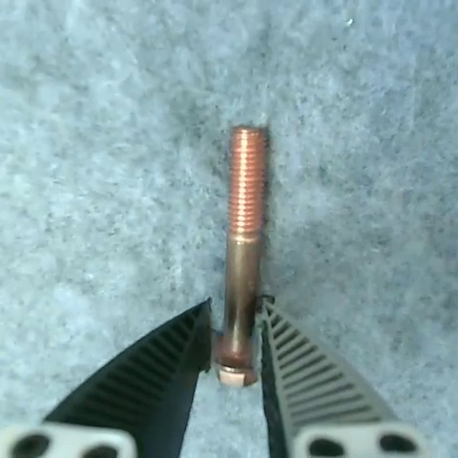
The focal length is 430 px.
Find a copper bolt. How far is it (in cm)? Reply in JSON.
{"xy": [245, 205], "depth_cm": 11.5}
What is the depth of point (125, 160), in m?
0.11
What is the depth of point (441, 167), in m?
0.12
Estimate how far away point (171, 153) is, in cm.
11.3
